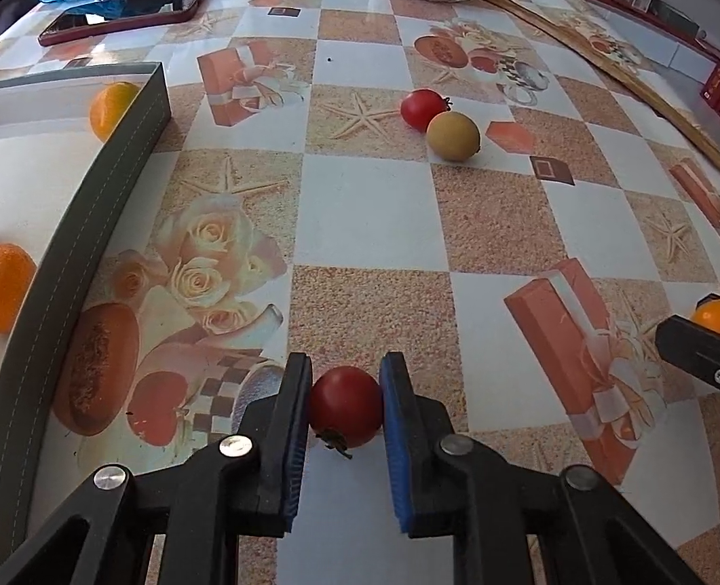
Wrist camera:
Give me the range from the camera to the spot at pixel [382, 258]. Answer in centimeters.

16.8 cm from the camera.

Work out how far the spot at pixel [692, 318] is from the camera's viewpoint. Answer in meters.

Maybe 0.154 m.

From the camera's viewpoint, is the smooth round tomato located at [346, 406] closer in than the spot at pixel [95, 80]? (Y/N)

Y

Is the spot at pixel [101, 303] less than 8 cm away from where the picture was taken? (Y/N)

N

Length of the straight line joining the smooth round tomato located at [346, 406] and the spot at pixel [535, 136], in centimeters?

It's about 20.5 cm.

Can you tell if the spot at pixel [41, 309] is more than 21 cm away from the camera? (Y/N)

N

